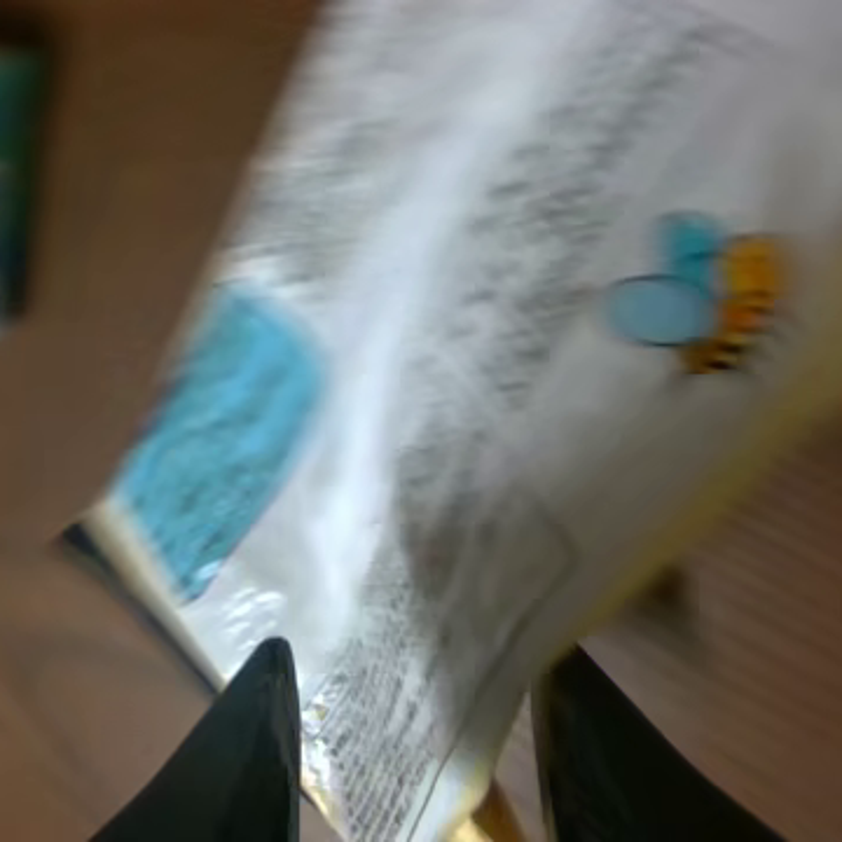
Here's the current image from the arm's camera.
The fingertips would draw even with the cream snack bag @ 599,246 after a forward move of 78 mm.
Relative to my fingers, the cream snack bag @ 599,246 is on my right.
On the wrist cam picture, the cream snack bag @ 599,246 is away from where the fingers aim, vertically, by 40 mm up.
